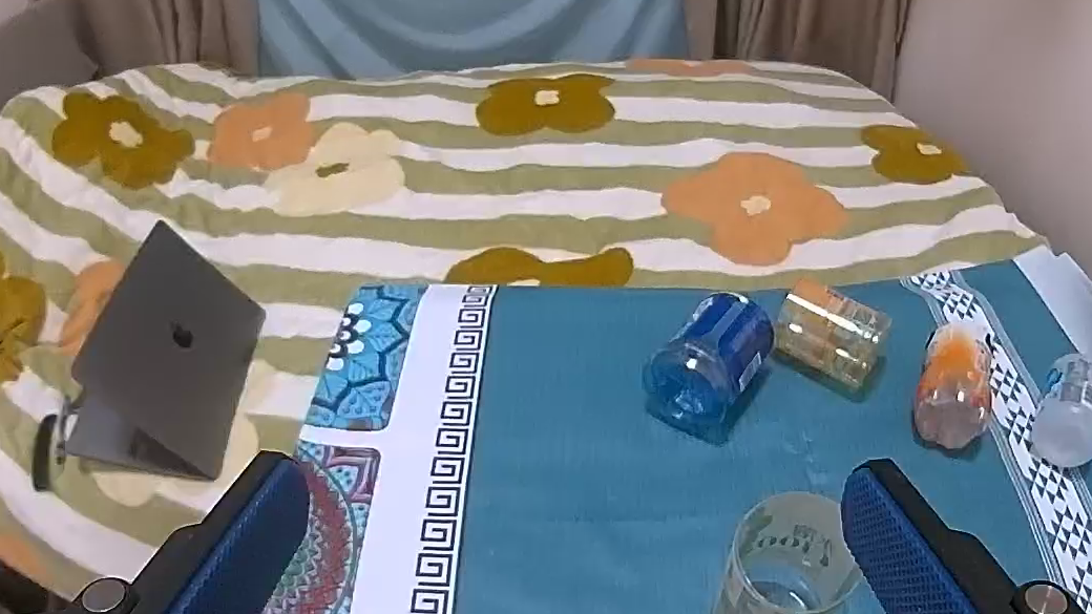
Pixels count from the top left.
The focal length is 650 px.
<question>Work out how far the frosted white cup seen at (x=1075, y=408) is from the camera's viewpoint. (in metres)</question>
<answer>Looking through the camera, the frosted white cup seen at (x=1075, y=408) is about 0.357 metres away.</answer>
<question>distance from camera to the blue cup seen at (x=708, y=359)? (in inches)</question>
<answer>The camera is separated from the blue cup seen at (x=708, y=359) by 16.1 inches.</answer>
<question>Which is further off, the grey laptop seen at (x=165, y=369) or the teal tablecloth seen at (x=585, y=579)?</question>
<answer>Looking at the grey laptop seen at (x=165, y=369) and the teal tablecloth seen at (x=585, y=579), the one further back is the grey laptop.</answer>
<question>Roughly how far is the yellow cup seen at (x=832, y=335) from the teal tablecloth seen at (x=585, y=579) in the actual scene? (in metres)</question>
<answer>Straight-line distance, the yellow cup seen at (x=832, y=335) to the teal tablecloth seen at (x=585, y=579): 0.240 metres.</answer>
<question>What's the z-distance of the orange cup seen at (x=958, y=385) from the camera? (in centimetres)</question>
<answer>Looking through the camera, the orange cup seen at (x=958, y=385) is about 38.5 centimetres away.</answer>
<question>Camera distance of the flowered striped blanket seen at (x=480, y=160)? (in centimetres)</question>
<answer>Along the camera's viewing axis, the flowered striped blanket seen at (x=480, y=160) is 106.2 centimetres out.</answer>
